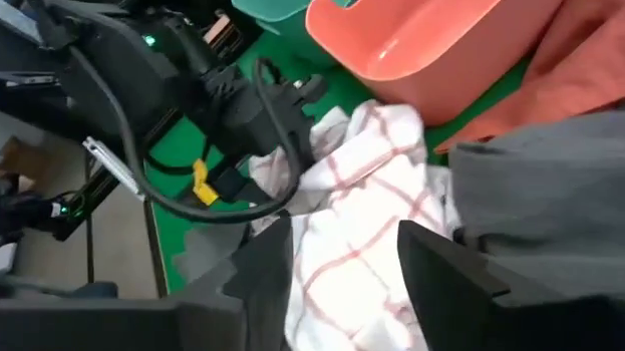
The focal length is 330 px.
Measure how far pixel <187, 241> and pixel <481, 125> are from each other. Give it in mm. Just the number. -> 320
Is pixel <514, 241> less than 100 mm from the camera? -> no
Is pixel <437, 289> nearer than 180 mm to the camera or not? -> yes
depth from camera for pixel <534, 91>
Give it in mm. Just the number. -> 287
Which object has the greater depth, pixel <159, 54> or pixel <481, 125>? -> pixel <481, 125>
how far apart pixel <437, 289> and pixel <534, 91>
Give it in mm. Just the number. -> 289
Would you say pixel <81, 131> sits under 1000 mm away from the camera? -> yes
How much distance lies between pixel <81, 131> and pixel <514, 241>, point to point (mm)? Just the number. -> 678
